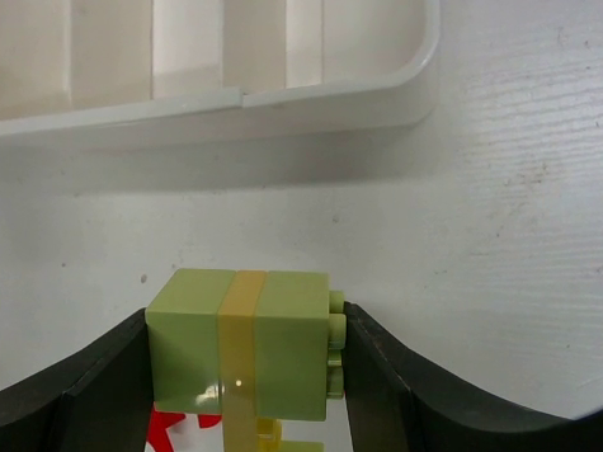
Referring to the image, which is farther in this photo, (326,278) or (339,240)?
(339,240)

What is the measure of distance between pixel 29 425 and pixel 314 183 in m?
0.209

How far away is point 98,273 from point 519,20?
0.273 m

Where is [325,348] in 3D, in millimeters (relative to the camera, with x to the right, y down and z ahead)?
(6, 31, 128)

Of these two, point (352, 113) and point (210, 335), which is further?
point (352, 113)

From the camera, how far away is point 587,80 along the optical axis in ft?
0.717

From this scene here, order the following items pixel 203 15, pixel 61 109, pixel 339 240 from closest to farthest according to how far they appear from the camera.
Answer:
pixel 339 240 < pixel 203 15 < pixel 61 109

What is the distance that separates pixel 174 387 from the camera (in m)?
0.133

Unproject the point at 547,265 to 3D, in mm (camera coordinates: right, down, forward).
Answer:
(106, 17, 222)

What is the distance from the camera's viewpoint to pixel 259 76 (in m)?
0.236

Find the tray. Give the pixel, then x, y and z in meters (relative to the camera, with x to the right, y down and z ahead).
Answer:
(177,116), at (-0.047, -0.041, 0.189)

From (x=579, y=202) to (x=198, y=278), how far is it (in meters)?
0.165

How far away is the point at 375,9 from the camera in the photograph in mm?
250

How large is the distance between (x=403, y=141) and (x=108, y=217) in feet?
0.623

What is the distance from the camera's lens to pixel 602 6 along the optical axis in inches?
8.54

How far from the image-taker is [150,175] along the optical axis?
0.304 meters

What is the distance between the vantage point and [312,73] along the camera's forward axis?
261mm

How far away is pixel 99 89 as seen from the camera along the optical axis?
254 millimetres
